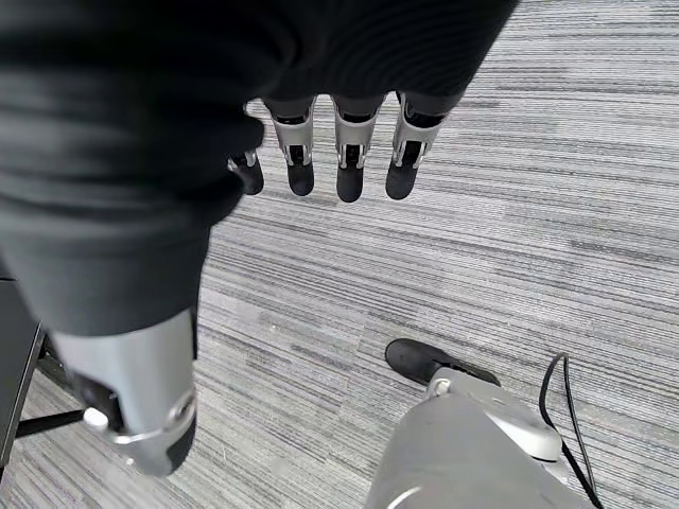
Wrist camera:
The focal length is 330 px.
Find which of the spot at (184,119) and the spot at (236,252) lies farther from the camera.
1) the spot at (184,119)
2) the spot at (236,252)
2) the spot at (236,252)
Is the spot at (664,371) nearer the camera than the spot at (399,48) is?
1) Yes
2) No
2) No
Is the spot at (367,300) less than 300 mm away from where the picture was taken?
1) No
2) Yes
1) No
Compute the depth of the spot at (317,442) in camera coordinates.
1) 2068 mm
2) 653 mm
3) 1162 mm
2) 653 mm
